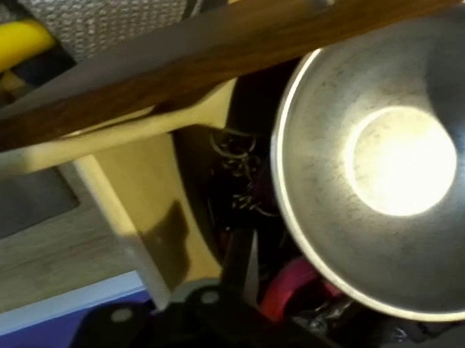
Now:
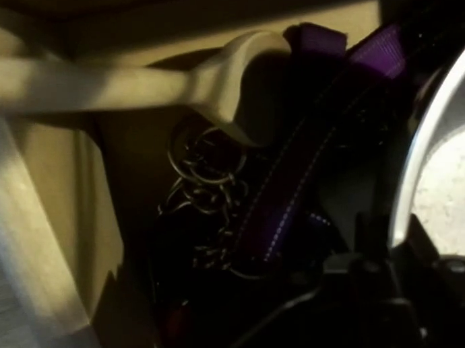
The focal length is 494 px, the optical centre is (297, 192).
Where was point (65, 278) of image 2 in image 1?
[131, 226]
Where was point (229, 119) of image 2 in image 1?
[229, 128]
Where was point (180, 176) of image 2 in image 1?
[220, 153]
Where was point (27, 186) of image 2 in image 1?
[111, 189]
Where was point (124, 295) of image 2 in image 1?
[178, 227]
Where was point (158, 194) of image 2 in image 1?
[209, 162]
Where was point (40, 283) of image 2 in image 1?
[120, 228]
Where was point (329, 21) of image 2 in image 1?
hidden
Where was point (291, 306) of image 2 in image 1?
on the gripper
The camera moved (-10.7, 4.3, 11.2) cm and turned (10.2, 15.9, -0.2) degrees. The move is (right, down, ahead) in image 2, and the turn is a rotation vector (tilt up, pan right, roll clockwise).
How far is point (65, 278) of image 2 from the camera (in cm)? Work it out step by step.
Match in image 1: (131, 226)
Lens distortion: small
With the camera's turn undone = (131, 226) rotated by (-10.2, -15.9, 0.2) degrees = (-52, 328)
Shift in x = -52 − 65 = -117 px
Pixels from centre = -52 − 297 = -349 px
Depth = (focal length × move right − pixels from centre × move ahead) ÷ shift = (494 × (-10.7) − (-349) × 11.2) ÷ (-117) = (-5285.8 − (-3908.8)) ÷ (-117) = -1377 ÷ (-117) = 11.8 cm
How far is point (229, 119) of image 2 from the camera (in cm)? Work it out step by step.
Match in image 1: (229, 128)
Lens distortion: small
With the camera's turn undone = (229, 128) rotated by (-10.2, -15.9, 0.2) degrees = (81, 215)
Shift in x = 81 − 229 = -148 px
Pixels from centre = 81 − 297 = -216 px
Depth = (focal length × move right − pixels from centre × move ahead) ÷ shift = (494 × (-10.7) − (-216) × 11.2) ÷ (-148) = (-5285.8 − (-2419.2)) ÷ (-148) = -2866.6 ÷ (-148) = 19.4 cm
